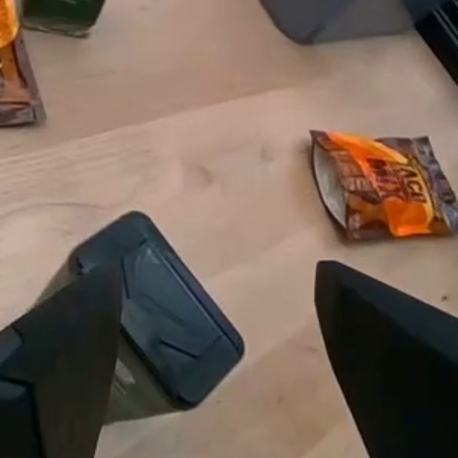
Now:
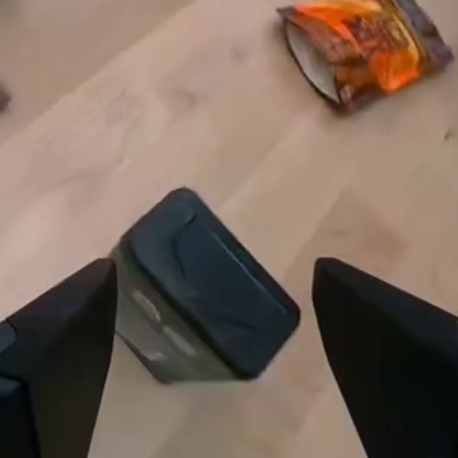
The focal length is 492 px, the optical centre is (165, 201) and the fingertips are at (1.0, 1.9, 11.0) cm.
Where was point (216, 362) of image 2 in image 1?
[155, 389]
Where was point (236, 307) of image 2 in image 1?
[180, 334]
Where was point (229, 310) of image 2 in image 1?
[172, 337]
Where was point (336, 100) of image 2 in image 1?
[343, 225]
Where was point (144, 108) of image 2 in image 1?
[163, 169]
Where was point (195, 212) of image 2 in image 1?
[148, 236]
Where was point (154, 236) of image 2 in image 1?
[105, 251]
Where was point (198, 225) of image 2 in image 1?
[151, 250]
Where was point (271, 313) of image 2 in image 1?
[215, 343]
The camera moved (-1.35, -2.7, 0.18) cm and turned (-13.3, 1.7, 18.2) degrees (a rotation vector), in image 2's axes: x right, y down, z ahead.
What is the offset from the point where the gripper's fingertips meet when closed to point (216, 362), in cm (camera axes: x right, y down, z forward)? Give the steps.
Match in image 1: (155, 389)
Lens distortion: small
Without the rotation = (155, 389) rotated by (13.3, -1.7, -18.2) degrees = (180, 265)
Shift in y = 265 - 362 = -97 px
Pixels from centre = 265 - 201 = 64 px
Depth = (focal length * move down - pixels from centre * move ahead) / shift = (492 * (-2.7) - 64 * 0.18) / (-97) = (-1328.4 - 11.52) / (-97) = -1339.92 / (-97) = 13.8 cm
Right of the camera = (x - centre x) * depth / focal length = (216 - 165) * 13.8 / 492 = 1.4 cm
Down from the camera = (y - centre y) * depth / focal length = (362 - 201) * 13.8 / 492 = 4.5 cm
From the fingertips = (right, down, depth) - fingertips = (1.4, 4.5, 13.8) - (1.0, 1.9, 11.0) = (0.4, 2.6, 2.8) cm
Is that point where the fingertips would close? no
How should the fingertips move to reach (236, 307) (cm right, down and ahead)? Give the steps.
Match in image 1: (180, 334)
Lens distortion: small
Without the rotation = (180, 334) rotated by (13.3, -1.7, -18.2) degrees = (187, 210)
Shift in y = 210 - 307 = -97 px
Pixels from centre = 210 - 201 = 9 px
Depth = (focal length * move down - pixels from centre * move ahead) / shift = (492 * (-2.7) - 9 * 0.18) / (-97) = (-1328.4 - 1.62) / (-97) = -1330.02 / (-97) = 13.7 cm
Right of the camera = (x - centre x) * depth / focal length = (236 - 165) * 13.7 / 492 = 2.0 cm
Down from the camera = (y - centre y) * depth / focal length = (307 - 201) * 13.7 / 492 = 3.0 cm
From the fingertips = (right, down, depth) - fingertips = (2.0, 3.0, 13.7) - (1.0, 1.9, 11.0) = (1.0, 1.1, 2.7) cm
Is that point where the fingertips would close? no
